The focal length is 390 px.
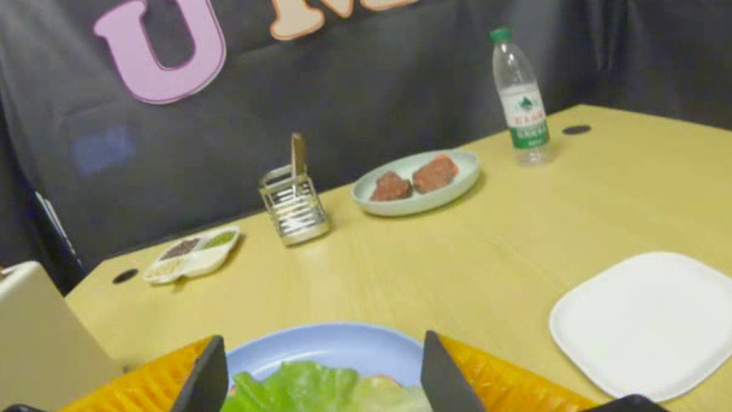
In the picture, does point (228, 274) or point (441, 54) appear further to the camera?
point (441, 54)

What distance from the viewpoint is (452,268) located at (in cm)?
39.3

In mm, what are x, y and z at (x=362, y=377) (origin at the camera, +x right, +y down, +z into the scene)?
(0, 142, 260)

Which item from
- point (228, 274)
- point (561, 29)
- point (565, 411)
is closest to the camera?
point (565, 411)

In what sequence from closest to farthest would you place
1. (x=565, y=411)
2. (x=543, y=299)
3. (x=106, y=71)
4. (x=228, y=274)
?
(x=565, y=411), (x=543, y=299), (x=228, y=274), (x=106, y=71)

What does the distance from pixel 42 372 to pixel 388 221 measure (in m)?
0.470

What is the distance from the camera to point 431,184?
589mm

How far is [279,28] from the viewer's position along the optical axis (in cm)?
75.8

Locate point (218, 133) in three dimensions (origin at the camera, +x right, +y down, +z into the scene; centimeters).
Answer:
(-32.3, -18.3, 81.2)

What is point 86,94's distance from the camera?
0.717 meters

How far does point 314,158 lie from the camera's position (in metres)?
0.866

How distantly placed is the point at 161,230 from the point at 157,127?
28.2cm

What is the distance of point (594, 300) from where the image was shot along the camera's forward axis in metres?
0.263

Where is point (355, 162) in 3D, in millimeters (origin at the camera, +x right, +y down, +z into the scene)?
(-22, -113, 881)

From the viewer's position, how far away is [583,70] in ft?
2.763

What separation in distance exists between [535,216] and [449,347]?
349 millimetres

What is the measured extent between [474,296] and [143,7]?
0.921m

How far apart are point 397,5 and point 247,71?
1.239 feet

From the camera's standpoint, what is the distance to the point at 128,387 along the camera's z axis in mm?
93

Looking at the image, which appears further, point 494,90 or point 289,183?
point 494,90

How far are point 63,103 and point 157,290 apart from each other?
24.20 inches

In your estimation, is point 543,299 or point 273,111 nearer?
point 543,299

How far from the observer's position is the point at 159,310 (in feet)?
1.539
